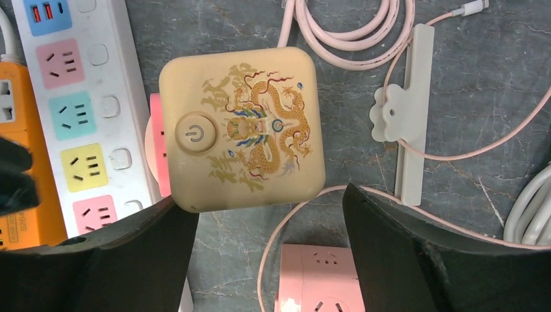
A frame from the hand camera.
Estimate the distance between the camera and the spot at (x=27, y=232).
8.8 inches
The spot at (x=510, y=24): more than 4.6 inches from the lens or not?
yes
For the spot at (x=258, y=125) and the spot at (x=80, y=197), whose distance to the camera is larger?
the spot at (x=80, y=197)
camera to the spot at (x=485, y=42) distance pls
9.2 inches
how far past the spot at (x=145, y=275) is the spot at (x=136, y=39), depth-wise
6.4 inches
